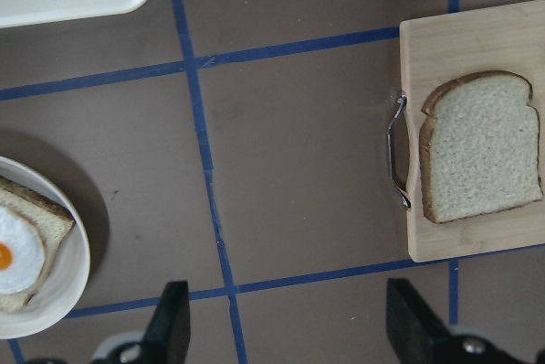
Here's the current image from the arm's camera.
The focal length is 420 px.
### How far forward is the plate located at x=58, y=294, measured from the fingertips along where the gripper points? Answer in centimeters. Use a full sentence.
The axial distance from the jaws to the plate located at x=58, y=294 is 25.8 cm.

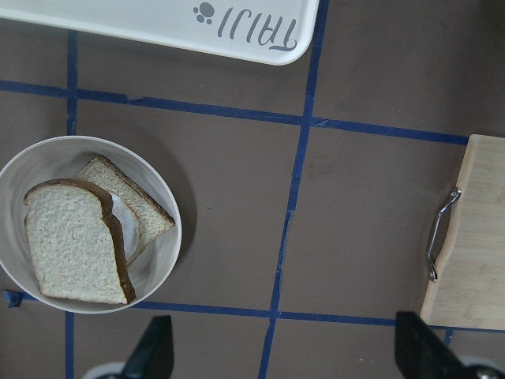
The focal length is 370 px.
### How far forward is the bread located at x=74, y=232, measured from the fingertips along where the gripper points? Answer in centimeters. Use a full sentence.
The axial distance from the jaws to the bread located at x=74, y=232 is 20.4 cm.

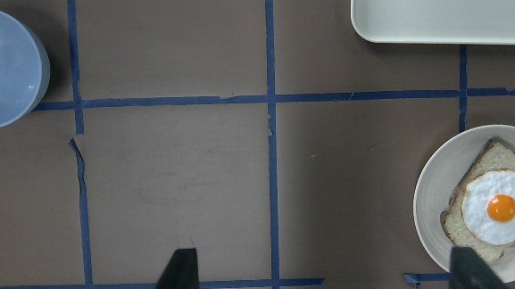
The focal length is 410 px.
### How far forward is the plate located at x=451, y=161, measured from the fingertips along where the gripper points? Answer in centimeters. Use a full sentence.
The axial distance from the jaws to the plate located at x=451, y=161 is 35.8 cm.

